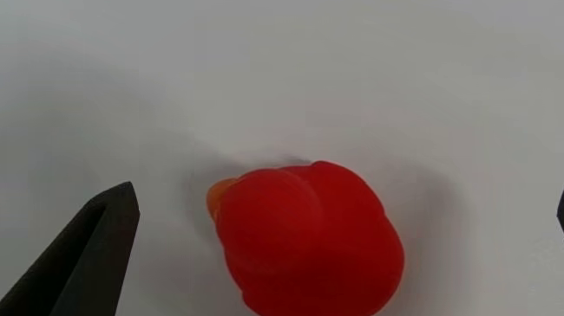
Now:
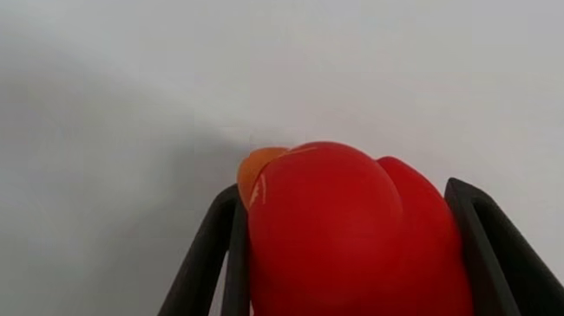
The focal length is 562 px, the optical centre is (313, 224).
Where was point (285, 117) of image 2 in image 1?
[230, 112]
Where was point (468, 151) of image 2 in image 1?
[382, 126]
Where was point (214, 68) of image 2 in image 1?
[171, 77]
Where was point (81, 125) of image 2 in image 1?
[71, 134]
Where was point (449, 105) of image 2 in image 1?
[364, 88]
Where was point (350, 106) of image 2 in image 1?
[281, 98]
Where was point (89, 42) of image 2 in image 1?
[73, 66]
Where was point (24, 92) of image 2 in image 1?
[27, 111]
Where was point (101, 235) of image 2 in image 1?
hidden
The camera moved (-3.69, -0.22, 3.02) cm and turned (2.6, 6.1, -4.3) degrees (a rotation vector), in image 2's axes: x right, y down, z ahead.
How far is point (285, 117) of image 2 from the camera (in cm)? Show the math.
Match in image 1: (230, 112)
Lens distortion: small
With the camera's turn undone = (230, 112) rotated by (-2.6, -6.1, 4.3) degrees = (177, 128)
Disparity in x = 177 - 285 = -108 px
Pixels from centre = 177 - 313 = -136 px
Depth = (focal length · move right - pixels from centre · move ahead) / disparity = (562 · (-3.69) - (-136) · 3.02) / (-108) = (-2073.78 - (-410.72)) / (-108) = -1663.06 / (-108) = 15.4 cm
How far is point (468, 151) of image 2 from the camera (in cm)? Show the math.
Match in image 1: (382, 126)
Lens distortion: small
With the camera's turn undone = (382, 126) rotated by (-2.6, -6.1, 4.3) degrees = (328, 156)
Disparity in x = 328 - 468 = -140 px
Pixels from centre = 328 - 313 = 15 px
Depth = (focal length · move right - pixels from centre · move ahead) / disparity = (562 · (-3.69) - 15 · 3.02) / (-140) = (-2073.78 - 45.3) / (-140) = -2119.08 / (-140) = 15.1 cm
